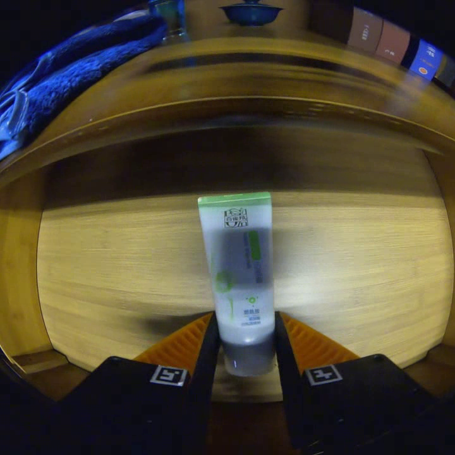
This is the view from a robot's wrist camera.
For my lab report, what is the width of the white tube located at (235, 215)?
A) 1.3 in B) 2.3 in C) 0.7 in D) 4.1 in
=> A
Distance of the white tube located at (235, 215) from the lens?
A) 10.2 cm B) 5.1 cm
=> A
